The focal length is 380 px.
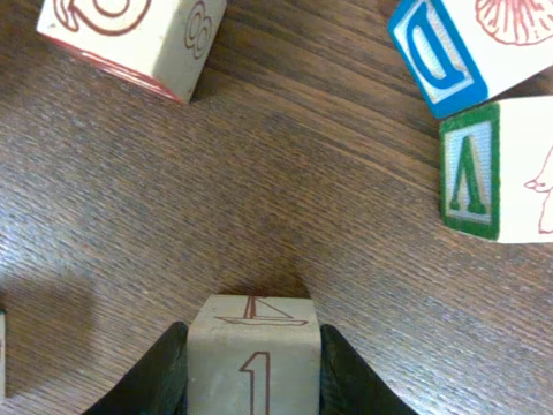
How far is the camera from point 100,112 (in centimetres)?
11.1

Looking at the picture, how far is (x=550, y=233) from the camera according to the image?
0.080m

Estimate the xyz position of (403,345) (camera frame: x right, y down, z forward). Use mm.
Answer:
(38, 41, 114)

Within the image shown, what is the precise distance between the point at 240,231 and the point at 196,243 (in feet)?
0.046

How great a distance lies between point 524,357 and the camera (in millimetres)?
113

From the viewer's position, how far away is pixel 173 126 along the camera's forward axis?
111 millimetres

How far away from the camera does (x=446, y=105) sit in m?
0.099

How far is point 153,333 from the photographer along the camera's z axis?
0.377 ft

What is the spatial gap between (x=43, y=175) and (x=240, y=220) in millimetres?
64

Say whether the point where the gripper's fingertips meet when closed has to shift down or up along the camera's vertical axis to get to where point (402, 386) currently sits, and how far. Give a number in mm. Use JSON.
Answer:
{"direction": "down", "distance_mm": 19}

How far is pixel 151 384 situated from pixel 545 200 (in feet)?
0.276

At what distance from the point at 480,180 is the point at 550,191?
1.3 cm

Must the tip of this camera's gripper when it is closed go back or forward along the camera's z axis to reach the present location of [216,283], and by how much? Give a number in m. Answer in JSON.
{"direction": "forward", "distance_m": 0.019}

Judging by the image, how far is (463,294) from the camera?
0.369 feet

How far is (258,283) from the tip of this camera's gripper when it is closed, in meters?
0.022

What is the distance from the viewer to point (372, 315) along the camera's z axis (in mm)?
113

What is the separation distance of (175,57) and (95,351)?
93mm

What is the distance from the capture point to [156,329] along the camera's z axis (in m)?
0.115

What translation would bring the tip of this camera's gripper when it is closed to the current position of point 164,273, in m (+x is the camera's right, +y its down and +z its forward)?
(-0.028, -0.014, 0.019)

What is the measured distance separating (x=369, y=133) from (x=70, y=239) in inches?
3.81

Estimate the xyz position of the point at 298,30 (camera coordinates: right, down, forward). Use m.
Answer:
(0.006, -0.051, 0.108)

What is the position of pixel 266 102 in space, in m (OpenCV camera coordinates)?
(-0.003, -0.031, 0.110)
